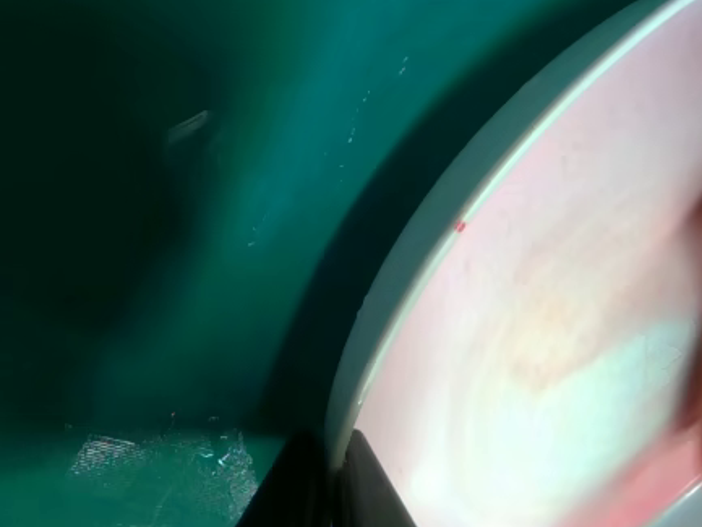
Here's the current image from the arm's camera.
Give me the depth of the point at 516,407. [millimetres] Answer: Approximately 123 mm.
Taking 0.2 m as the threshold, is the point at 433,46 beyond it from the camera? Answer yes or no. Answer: No.
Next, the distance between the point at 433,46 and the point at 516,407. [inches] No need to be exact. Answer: Approximately 3 in.
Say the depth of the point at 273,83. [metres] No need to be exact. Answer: Approximately 0.07 m.
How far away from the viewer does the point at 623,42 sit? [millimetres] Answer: Approximately 91 mm.
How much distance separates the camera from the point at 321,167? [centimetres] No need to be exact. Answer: Approximately 8 cm.
